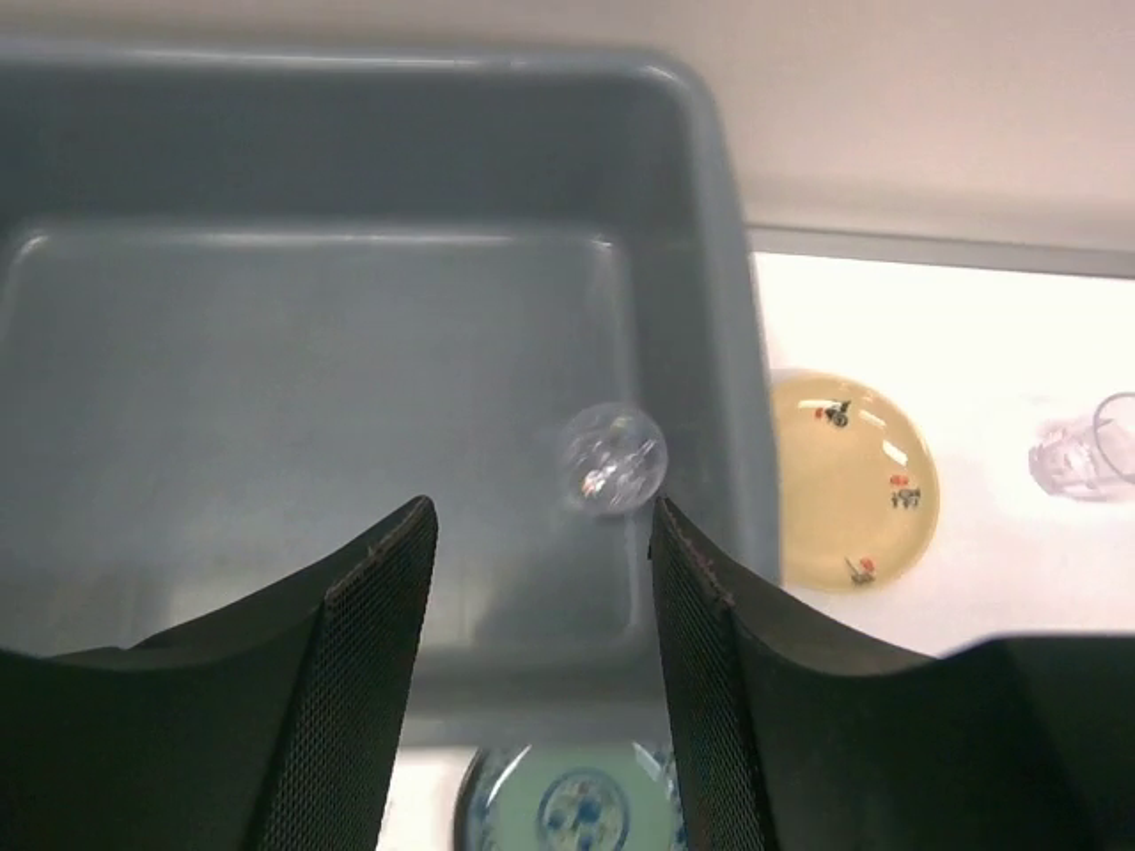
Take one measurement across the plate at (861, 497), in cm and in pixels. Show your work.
Real size ≈ 14.5 cm
Opposite edges: (852, 381), (864, 588)
Size in the image = √((864 - 852)² + (588 - 381)²) = 207 px
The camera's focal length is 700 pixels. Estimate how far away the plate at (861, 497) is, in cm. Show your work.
Depth = focal length × real size / size in the image = 700 × 14.5 / 207 = 49.0 cm
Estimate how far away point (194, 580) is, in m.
0.429
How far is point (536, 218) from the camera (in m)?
0.509
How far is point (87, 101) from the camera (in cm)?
38.0
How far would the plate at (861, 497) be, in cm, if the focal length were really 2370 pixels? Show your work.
Depth = focal length × real size / size in the image = 2370 × 14.5 / 207 = 166.0 cm
